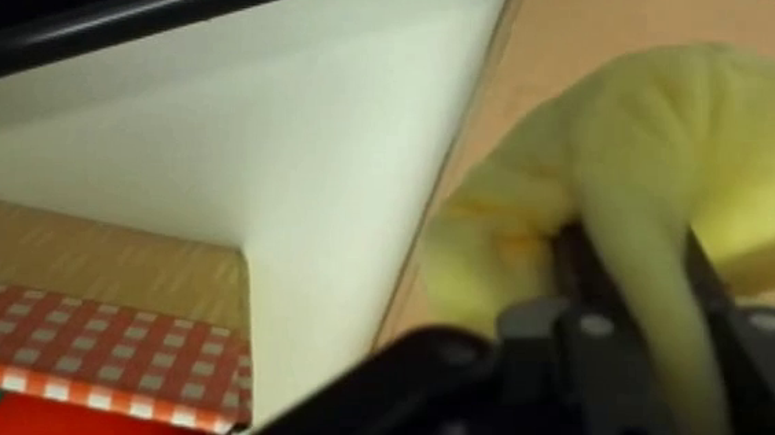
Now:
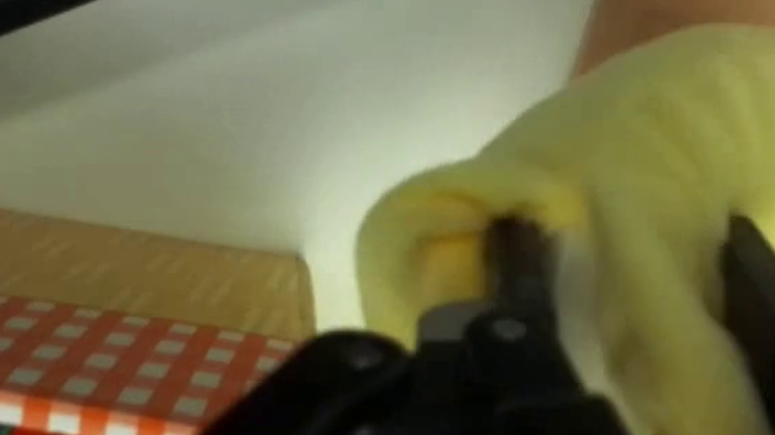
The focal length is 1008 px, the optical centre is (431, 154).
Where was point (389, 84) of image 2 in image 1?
[319, 122]
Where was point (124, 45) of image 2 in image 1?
[103, 78]
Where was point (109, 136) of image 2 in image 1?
[87, 148]
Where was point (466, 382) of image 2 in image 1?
on the gripper
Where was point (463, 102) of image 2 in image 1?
[378, 139]
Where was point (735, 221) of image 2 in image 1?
moved
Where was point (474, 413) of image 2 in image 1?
on the gripper
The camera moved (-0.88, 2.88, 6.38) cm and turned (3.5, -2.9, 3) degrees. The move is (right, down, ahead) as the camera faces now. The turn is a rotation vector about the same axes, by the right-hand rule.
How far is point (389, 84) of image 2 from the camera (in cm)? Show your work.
Match in image 1: (319, 122)
Lens distortion: small
Without the rotation = (319, 122) rotated by (-3.5, 2.9, -3) degrees = (370, 188)
Parallax in y = 188 - 84 = 104 px
Pixels from centre = 188 - 154 = 34 px
Depth = (focal length * move down - pixels from centre * move ahead) / parallax = (1008 * 2.88 - 34 * 6.38) / 104 = (2903.04 - 216.92) / 104 = 2686.12 / 104 = 25.8 cm
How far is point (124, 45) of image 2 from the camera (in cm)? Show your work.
Match in image 1: (103, 78)
Lens distortion: small
Without the rotation = (103, 78) rotated by (-3.5, 2.9, -3) degrees = (157, 156)
Parallax in y = 156 - 45 = 111 px
Pixels from centre = 156 - 154 = 2 px
Depth = (focal length * move down - pixels from centre * move ahead) / parallax = (1008 * 2.88 - 2 * 6.38) / 111 = (2903.04 - 12.76) / 111 = 2890.28 / 111 = 26.0 cm
